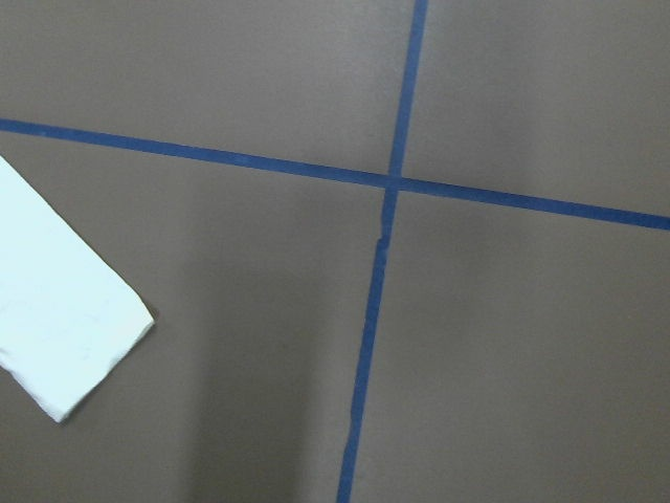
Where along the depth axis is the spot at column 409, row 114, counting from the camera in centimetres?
37.9
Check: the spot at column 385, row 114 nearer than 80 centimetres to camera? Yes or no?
yes
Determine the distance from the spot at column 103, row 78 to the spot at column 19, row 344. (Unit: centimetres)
22.7
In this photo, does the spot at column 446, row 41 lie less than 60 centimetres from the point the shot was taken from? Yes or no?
yes
